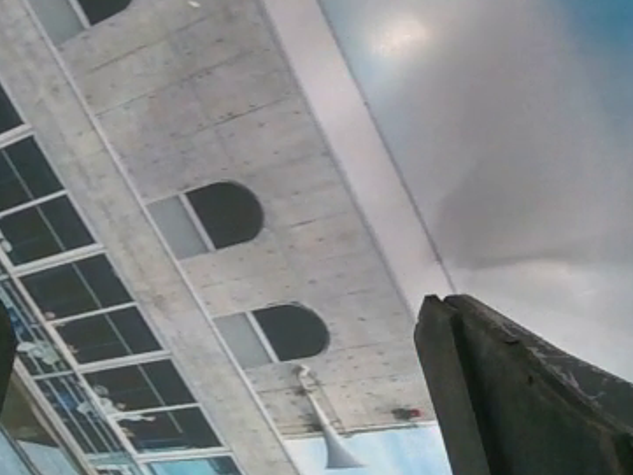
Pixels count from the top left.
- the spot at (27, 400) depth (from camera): 24.9cm
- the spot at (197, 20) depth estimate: 15.4cm
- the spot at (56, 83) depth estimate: 17.4cm
